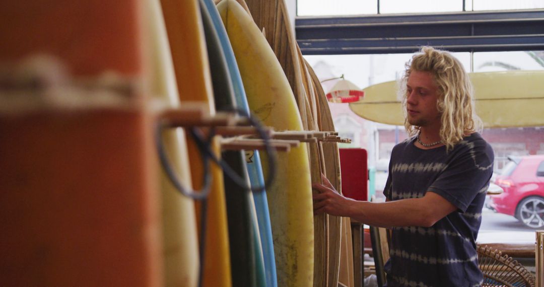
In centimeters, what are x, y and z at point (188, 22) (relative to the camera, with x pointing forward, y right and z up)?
(50, -10, 14)

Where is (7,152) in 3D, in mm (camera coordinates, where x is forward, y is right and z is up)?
(260, -159, -6)

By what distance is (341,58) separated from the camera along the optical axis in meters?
5.22

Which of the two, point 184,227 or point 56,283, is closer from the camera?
point 56,283

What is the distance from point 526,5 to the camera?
4.92 meters

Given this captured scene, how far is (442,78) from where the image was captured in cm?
167

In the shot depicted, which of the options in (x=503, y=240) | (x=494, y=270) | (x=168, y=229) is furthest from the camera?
(x=503, y=240)

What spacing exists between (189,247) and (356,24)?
5019mm

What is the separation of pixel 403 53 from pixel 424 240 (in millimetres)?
3844

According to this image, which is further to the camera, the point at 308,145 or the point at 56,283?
the point at 308,145

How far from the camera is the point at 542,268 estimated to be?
245 cm

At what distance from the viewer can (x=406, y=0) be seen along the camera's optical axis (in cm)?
514

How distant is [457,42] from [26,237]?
5.35m

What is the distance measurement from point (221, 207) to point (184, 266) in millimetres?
138

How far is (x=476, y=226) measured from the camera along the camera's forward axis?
1.65 meters

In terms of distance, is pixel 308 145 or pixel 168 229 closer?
pixel 168 229

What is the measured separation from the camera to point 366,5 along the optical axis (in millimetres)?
5137

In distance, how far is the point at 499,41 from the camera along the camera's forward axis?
16.0ft

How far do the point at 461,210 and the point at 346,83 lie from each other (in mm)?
3091

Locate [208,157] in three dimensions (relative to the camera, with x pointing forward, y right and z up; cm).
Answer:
(29, -4, -1)

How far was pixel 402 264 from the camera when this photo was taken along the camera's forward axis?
1696mm

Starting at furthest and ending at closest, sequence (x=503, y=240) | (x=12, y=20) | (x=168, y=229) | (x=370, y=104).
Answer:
(x=370, y=104) → (x=503, y=240) → (x=168, y=229) → (x=12, y=20)

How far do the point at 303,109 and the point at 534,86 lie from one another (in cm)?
434
